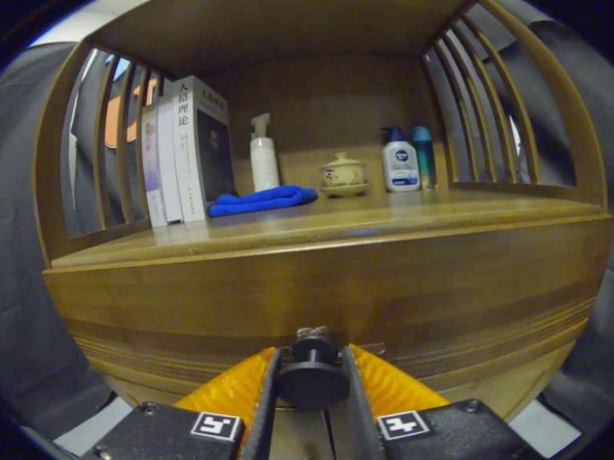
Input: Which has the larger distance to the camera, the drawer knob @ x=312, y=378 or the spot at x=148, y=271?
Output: That's the spot at x=148, y=271.
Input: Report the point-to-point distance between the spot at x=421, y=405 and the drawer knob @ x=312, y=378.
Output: roughly 1.9 in
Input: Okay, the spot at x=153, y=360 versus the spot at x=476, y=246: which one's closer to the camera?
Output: The spot at x=476, y=246.
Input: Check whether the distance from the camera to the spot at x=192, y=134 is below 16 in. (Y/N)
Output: Y
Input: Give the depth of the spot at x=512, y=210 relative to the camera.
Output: 4.8 in.
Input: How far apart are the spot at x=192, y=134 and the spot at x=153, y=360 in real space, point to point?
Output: Best guess: 12.4 in.
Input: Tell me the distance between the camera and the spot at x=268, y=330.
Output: Depth: 5.2 in.
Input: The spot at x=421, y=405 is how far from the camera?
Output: I'd say 2.5 in.
